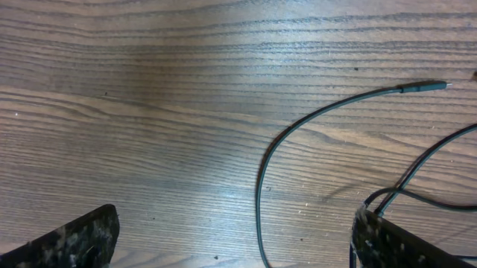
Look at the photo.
In the end effector's own frame, reaching the small plug takes a move of 16.3 centimetres to the right, 1.9 centimetres up and 13.5 centimetres forward.
